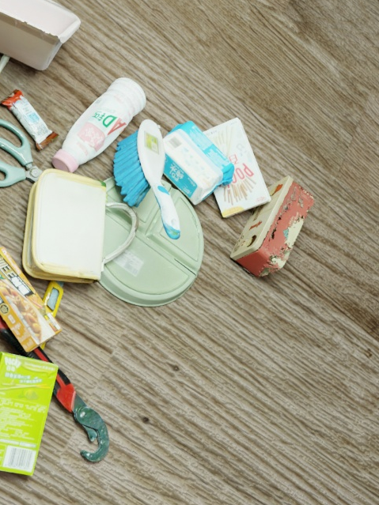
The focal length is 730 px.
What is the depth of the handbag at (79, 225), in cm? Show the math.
Endpoints: (24, 225), (136, 225)
True size ≈ 17.2 cm
Size in pixels = 136 − 24 = 112 px
Depth = focal length × true size / size in pixels = 730 × 17.2 / 112 = 112.1 cm
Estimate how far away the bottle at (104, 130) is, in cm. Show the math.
Endpoints: (137, 83), (57, 169)
True size ≈ 19.3 cm
Size in pixels = √((137 − 57)² + (169 − 83)²) = 117 px
Depth = focal length × true size / size in pixels = 730 × 19.3 / 117 = 120.4 cm
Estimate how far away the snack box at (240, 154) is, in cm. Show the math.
Endpoints: (215, 126), (248, 209)
True size ≈ 15.7 cm
Size in pixels = √((248 − 215)² + (209 − 126)²) = 89 px
Depth = focal length × true size / size in pixels = 730 × 15.7 / 89 = 128.8 cm
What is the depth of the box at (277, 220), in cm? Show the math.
Endpoints: (296, 182), (250, 273)
True size ≈ 17.8 cm
Size in pixels = √((296 − 250)² + (273 − 182)²) = 102 px
Depth = focal length × true size / size in pixels = 730 × 17.8 / 102 = 127.4 cm
